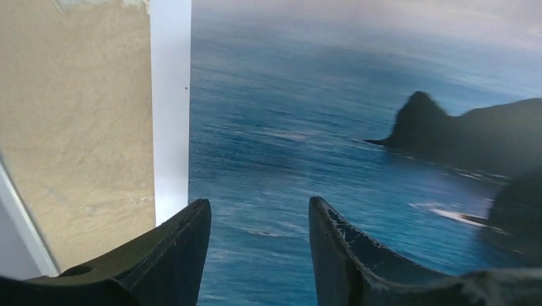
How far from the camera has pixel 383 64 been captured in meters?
0.15

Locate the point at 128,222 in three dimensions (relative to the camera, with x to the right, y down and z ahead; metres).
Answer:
(-0.075, 0.036, 0.180)

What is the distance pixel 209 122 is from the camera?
0.514 feet

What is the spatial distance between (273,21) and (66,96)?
3.85 inches

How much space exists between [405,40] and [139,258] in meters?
0.13

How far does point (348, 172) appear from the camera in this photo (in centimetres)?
16.8

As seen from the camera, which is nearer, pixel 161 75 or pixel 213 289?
pixel 161 75

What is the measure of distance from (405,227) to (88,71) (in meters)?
0.17

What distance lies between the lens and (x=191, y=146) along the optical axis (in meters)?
0.16

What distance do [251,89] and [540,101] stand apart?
0.440 feet

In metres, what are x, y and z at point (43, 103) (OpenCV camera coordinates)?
(-0.102, -0.022, 0.153)

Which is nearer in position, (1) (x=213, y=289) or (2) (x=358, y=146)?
(2) (x=358, y=146)

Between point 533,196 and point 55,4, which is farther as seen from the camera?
point 533,196

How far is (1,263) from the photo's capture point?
0.626 feet

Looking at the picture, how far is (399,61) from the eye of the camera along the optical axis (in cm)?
14.5

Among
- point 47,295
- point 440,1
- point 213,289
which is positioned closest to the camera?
point 47,295

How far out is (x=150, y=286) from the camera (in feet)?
0.24

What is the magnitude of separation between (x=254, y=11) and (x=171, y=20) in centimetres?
3.4

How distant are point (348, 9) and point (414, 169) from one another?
3.27 inches

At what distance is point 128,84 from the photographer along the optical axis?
0.492ft

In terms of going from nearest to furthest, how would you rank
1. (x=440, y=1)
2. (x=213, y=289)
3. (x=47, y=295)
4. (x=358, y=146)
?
(x=47, y=295) → (x=440, y=1) → (x=358, y=146) → (x=213, y=289)

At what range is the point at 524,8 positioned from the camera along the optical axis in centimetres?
13.7

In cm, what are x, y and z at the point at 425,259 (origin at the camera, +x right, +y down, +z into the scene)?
(8.7, 6.0, 18.9)
